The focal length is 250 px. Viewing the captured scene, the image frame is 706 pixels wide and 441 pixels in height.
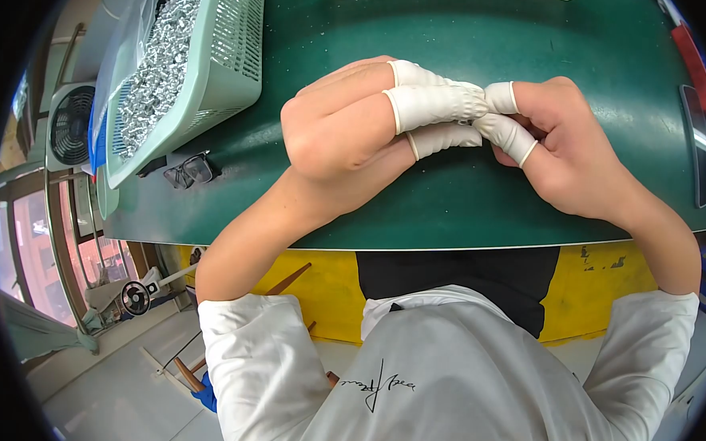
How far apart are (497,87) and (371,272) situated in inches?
17.34

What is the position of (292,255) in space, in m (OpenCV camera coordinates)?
(-0.339, 0.194, 1.329)

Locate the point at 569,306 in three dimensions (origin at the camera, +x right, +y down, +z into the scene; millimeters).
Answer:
(1118, 447, 841)

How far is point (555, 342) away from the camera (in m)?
0.885

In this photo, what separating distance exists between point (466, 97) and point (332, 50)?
0.164 meters

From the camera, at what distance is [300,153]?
0.098m

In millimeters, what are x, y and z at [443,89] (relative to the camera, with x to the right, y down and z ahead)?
(38, -57, 89)

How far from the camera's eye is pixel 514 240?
18.3 cm

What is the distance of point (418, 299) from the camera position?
446 millimetres

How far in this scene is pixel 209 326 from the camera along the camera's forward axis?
0.244 m

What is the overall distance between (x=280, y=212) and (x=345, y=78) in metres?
0.114

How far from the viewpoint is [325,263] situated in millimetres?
1263

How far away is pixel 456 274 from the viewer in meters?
0.439

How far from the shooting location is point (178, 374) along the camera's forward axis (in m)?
0.910

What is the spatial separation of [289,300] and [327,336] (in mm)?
1374

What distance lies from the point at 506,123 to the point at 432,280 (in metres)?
0.383

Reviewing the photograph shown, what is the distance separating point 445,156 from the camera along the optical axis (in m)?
0.185
